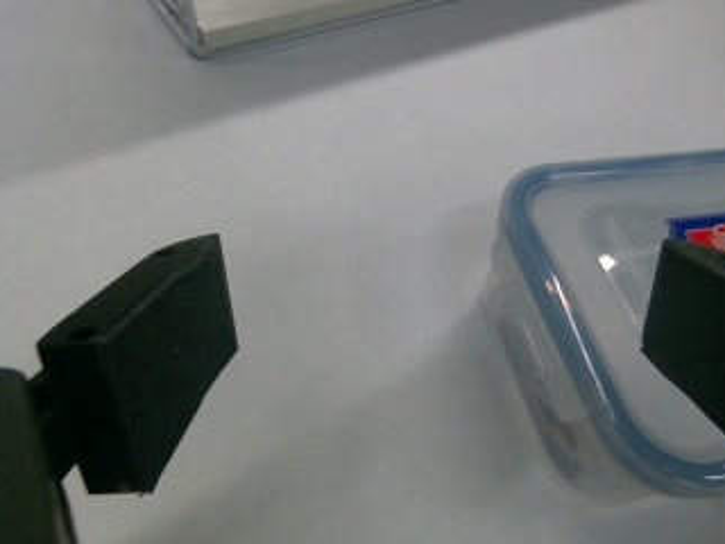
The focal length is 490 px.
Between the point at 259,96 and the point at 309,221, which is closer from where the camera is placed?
the point at 309,221

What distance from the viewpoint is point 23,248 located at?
0.17m

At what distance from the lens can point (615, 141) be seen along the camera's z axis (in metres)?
0.23

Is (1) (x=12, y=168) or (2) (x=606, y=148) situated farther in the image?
(2) (x=606, y=148)

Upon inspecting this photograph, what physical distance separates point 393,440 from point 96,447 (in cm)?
8.5

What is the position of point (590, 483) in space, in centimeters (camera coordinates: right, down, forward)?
(6.4, 5.9, 13.2)

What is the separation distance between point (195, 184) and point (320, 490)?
0.399ft

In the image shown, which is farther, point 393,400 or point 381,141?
point 381,141

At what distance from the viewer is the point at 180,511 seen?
0.12 metres

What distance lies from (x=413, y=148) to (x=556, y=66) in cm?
11.3

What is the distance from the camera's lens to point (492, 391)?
147mm

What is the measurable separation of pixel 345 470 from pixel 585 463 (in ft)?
0.22

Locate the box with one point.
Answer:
(594, 282)

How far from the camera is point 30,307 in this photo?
0.16 meters

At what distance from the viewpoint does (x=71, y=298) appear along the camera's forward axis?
0.16 metres

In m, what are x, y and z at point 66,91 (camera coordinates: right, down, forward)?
(-0.126, -0.077, 0.219)

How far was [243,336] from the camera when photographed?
0.507 feet

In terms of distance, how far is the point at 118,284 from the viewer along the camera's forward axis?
8.1 cm
